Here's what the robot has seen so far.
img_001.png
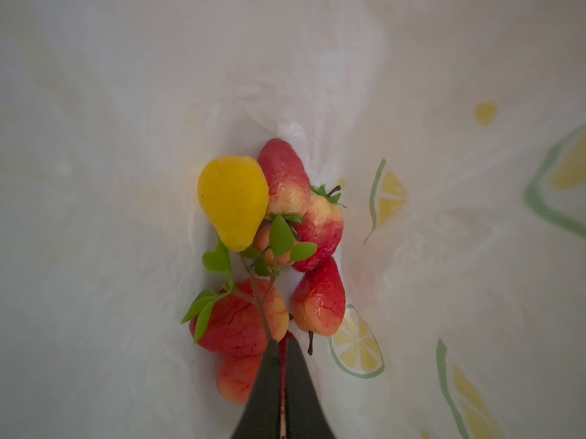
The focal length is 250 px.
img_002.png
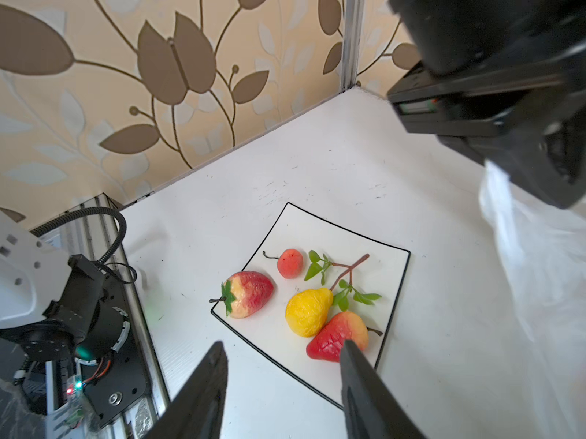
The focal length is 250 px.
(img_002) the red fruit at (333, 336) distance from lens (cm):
29
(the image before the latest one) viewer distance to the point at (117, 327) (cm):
17
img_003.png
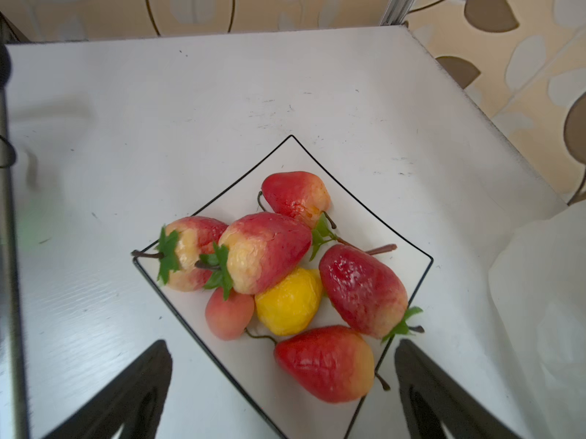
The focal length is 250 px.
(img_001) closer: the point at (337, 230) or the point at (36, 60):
point at (36, 60)
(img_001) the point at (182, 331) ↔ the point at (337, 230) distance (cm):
16
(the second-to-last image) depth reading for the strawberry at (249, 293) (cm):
32
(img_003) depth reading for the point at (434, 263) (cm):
31
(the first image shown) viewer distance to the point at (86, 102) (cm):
15
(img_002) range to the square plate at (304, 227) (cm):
43
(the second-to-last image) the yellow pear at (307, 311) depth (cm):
30
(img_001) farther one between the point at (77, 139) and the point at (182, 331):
point at (182, 331)
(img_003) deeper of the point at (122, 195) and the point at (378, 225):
point at (378, 225)
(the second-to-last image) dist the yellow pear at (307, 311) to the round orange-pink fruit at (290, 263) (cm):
8
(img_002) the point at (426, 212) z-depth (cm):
44
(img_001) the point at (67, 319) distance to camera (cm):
15
